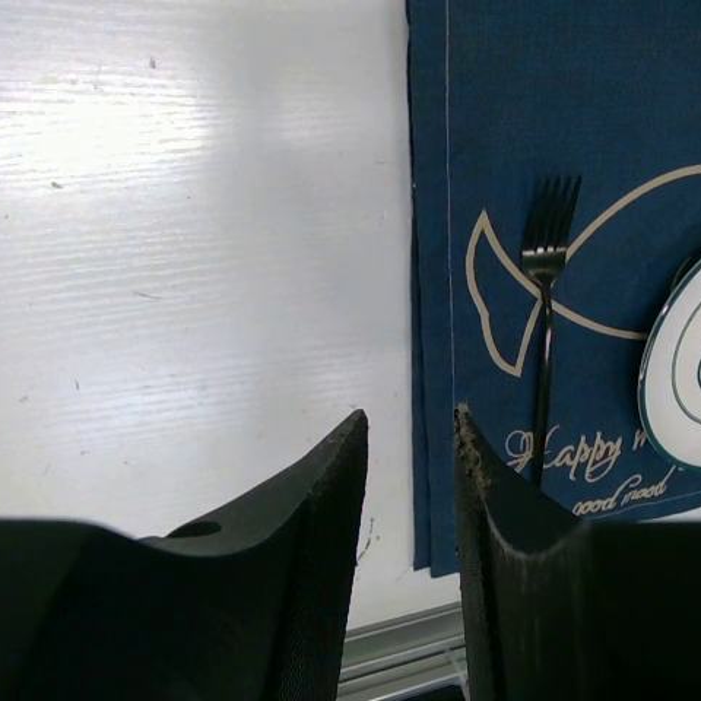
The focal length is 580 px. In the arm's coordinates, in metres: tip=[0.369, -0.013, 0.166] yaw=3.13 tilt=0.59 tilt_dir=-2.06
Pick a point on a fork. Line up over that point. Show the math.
Fork: pixel (555, 200)
Where the gripper would land: (329, 283)
Offset right in the picture ≈ 0.120 m
Offset up in the picture ≈ 0.038 m
Picture right, in the arm's axes = (cos(yaw), sin(yaw)) = (cos(3.13), sin(3.13)) = (-1.000, 0.012)
Picture up, in the arm's axes = (-sin(yaw), cos(yaw)) = (-0.012, -1.000)
Move = offset right × picture right + offset up × picture up = 0.120 × (-1.000, 0.012) + 0.038 × (-0.012, -1.000) = (-0.120, -0.037) m
New position = tip + move = (0.369, -0.013) + (-0.120, -0.037) = (0.249, -0.050) m
Length of the move = √((-0.120)² + (-0.037)²) = 0.126 m
Lined up before the move (within 0.02 m)? 0.126 ≥ 0.02, so no
